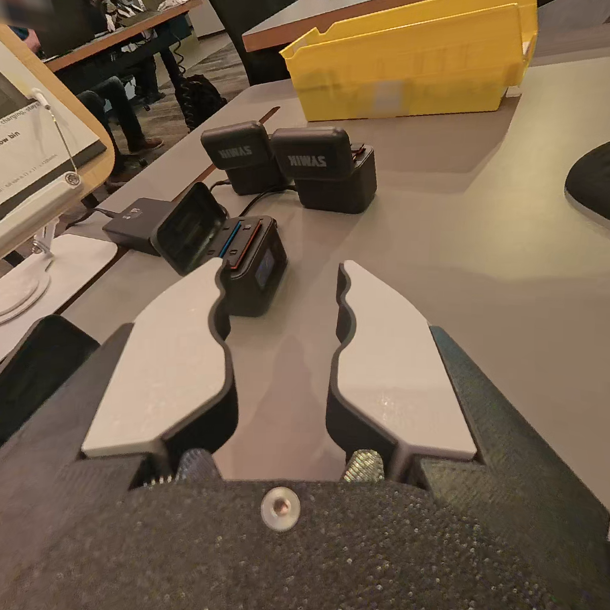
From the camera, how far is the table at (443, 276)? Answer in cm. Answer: 25.0 centimeters.
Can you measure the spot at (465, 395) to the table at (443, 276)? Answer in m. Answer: 0.192 meters.
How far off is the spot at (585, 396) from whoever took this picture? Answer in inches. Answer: 7.1 inches.
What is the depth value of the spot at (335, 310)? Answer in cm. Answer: 25.3 centimeters.
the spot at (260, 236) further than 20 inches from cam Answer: Nope.
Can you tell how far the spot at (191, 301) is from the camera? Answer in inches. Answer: 3.9 inches.
